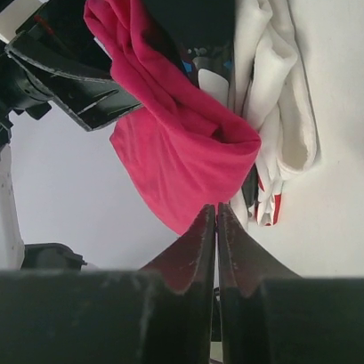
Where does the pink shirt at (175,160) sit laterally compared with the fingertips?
0.031 meters to the left

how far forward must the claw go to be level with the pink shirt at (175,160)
0.083 meters

